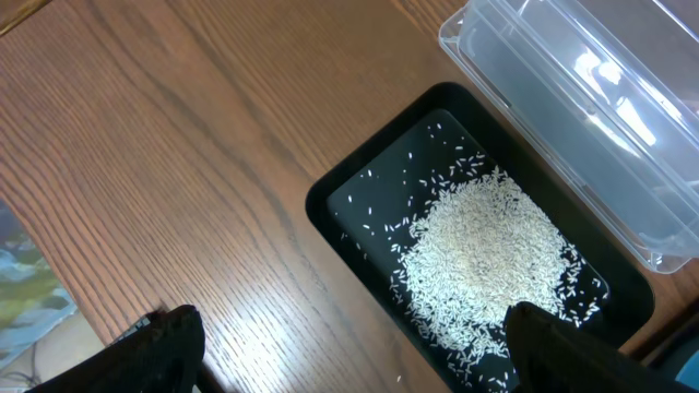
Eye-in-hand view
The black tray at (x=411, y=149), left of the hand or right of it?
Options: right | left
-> right
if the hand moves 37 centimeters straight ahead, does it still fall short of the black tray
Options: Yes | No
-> No
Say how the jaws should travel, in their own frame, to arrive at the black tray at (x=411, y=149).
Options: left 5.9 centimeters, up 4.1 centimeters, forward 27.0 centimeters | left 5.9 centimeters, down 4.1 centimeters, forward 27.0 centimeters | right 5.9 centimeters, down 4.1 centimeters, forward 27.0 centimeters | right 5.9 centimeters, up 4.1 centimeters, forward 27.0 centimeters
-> right 5.9 centimeters, down 4.1 centimeters, forward 27.0 centimeters
